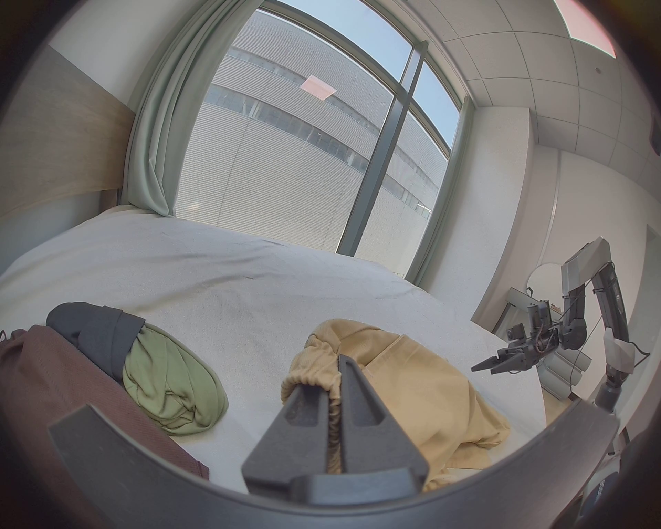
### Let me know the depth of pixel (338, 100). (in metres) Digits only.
1.044

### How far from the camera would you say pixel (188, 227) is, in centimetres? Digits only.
67.2

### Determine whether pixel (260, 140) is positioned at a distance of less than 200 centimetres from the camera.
yes

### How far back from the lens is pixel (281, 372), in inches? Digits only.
9.5

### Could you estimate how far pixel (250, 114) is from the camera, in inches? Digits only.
32.4

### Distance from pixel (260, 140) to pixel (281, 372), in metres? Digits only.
1.214

